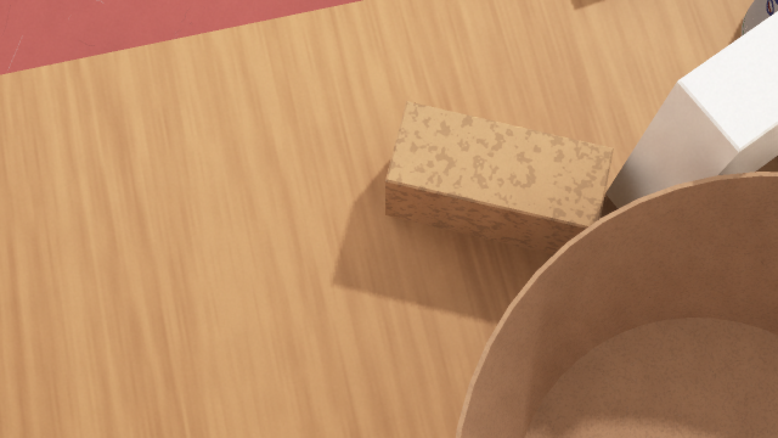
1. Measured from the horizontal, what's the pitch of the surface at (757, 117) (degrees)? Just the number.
0
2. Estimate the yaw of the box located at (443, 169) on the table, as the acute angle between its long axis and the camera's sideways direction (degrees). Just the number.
14
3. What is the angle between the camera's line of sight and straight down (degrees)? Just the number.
17
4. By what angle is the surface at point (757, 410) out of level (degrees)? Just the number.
0
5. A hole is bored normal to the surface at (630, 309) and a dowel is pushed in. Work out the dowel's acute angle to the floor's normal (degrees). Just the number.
73
